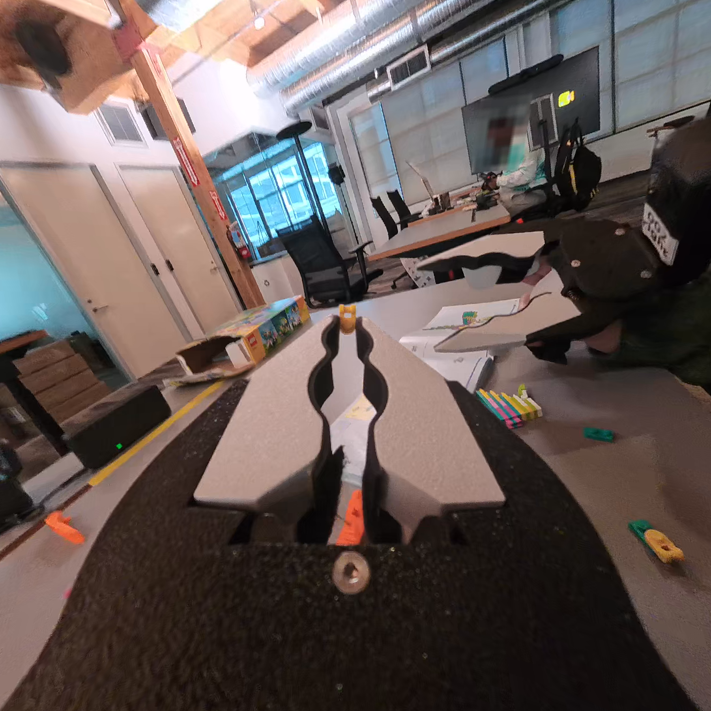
### how far away is the point at (74, 202) from the camera in this shot
Use a full sentence.
Measured from the camera, the point at (74, 202) is 3.4m away.

### From the camera's viewpoint, is the point at (128, 280) closer in than the point at (334, 80)? (Y/N)
Y.

### Which is at a greater distance from the camera, the point at (105, 309) or the point at (539, 171)? Use a full sentence.
Looking at the point at (105, 309) and the point at (539, 171), the one further back is the point at (105, 309).

### Does the point at (562, 707) lie beyond 0.086m of the camera? (Y/N)
N.

### Measure how far the point at (562, 414) and the point at (105, 309) are from each other. Use a full sentence.
Measured point to point, the point at (562, 414) and the point at (105, 309) are 4.5m apart.

### Is the camera more than 0.2m away from the point at (562, 414)? (Y/N)
Y.

### The point at (128, 280) and the point at (562, 707): distance? Use a full sentence.
The Euclidean distance from the point at (128, 280) to the point at (562, 707) measures 4.8m.

